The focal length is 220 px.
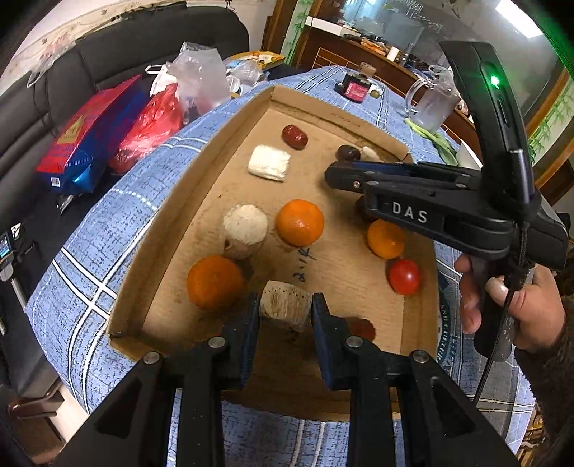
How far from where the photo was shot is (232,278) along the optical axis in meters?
0.120

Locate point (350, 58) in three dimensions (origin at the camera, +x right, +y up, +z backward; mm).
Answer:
(320, 909, -777)

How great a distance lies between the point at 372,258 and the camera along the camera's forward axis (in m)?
0.183

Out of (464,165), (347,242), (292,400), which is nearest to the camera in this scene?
(292,400)

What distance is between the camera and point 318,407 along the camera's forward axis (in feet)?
0.315

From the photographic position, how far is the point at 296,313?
105mm

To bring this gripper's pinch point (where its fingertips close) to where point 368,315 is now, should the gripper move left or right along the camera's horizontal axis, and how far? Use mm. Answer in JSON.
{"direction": "right", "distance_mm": 65}

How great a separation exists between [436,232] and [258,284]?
0.362 ft

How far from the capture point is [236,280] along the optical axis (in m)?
0.121

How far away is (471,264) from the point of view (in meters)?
0.106

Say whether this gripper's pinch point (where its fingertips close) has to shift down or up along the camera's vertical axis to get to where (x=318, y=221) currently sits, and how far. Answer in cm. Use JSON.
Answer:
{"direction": "up", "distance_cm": 4.9}

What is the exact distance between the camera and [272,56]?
901mm

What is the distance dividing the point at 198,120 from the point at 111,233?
0.164 meters

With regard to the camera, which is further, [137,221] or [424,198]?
[137,221]

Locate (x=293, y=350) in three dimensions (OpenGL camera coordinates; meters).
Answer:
(0.005, -0.070, -0.130)

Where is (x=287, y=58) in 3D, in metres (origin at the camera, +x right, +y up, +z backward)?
(0.011, 1.190, -1.067)

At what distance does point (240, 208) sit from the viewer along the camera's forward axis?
0.141 meters

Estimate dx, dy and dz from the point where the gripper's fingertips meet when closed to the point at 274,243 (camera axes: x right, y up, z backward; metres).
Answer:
(-0.008, 0.034, -0.030)

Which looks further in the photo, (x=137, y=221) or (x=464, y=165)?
(x=464, y=165)

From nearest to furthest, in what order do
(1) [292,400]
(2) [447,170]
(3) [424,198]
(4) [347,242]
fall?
(3) [424,198], (1) [292,400], (2) [447,170], (4) [347,242]

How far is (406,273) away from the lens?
0.527 ft

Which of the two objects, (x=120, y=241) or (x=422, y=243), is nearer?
(x=120, y=241)

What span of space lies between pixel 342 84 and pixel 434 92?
0.728ft

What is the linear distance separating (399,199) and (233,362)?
0.101 meters

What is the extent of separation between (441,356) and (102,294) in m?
0.288

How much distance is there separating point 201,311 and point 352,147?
219 mm

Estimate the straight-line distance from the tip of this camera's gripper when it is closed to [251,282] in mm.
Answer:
27
